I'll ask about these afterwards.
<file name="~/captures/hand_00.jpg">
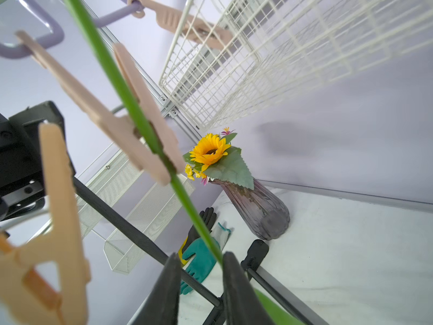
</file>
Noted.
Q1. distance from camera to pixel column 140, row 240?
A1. Approximately 31.3 centimeters.

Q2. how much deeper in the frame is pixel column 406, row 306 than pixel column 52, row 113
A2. Approximately 14.7 centimeters.

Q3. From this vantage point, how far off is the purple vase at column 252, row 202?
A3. Approximately 41.9 centimeters.

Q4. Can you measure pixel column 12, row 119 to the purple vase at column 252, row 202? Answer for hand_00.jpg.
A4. Approximately 39.4 centimeters.

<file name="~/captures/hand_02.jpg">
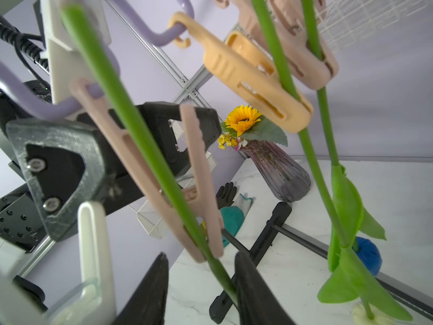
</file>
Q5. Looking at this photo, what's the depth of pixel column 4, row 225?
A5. Approximately 17.5 centimeters.

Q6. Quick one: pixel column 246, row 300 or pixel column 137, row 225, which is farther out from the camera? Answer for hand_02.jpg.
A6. Pixel column 137, row 225.

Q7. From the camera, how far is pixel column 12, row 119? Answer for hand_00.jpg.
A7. Approximately 13.5 centimeters.

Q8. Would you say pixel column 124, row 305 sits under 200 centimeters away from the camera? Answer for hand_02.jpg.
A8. Yes.

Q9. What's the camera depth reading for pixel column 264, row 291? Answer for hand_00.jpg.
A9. Approximately 38.2 centimeters.

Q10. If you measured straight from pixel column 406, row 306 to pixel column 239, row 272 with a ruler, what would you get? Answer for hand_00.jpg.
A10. Approximately 31.5 centimeters.

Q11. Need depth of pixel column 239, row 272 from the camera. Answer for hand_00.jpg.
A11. Approximately 7.9 centimeters.

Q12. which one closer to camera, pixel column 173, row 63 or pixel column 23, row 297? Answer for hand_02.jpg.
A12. Pixel column 23, row 297.

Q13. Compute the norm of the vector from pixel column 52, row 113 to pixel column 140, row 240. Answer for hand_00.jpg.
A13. Approximately 25.9 centimeters.

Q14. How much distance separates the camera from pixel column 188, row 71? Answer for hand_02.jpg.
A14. Approximately 67.3 centimeters.

